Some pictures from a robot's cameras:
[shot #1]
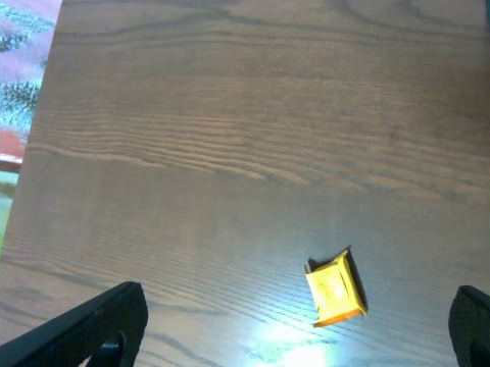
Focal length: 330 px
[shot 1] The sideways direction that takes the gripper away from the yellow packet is left.
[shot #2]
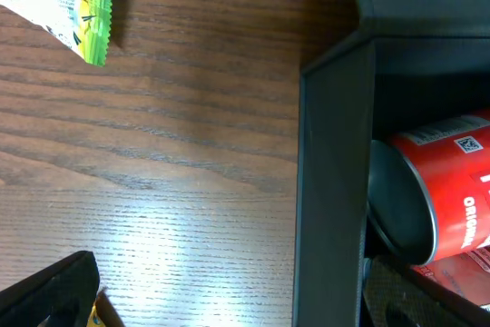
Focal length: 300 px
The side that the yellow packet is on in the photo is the left.
